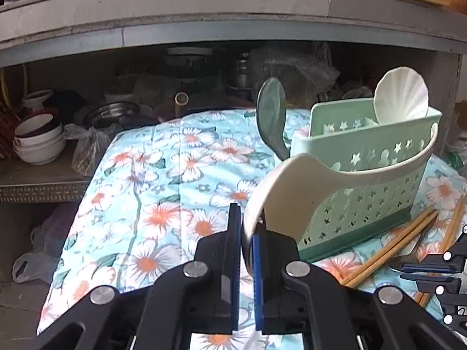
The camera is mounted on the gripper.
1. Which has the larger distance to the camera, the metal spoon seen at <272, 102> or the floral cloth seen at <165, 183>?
the floral cloth
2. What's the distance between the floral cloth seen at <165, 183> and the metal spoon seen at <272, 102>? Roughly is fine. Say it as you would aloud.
two hundred twelve millimetres
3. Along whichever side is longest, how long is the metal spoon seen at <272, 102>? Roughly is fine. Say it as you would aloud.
sixty-four millimetres
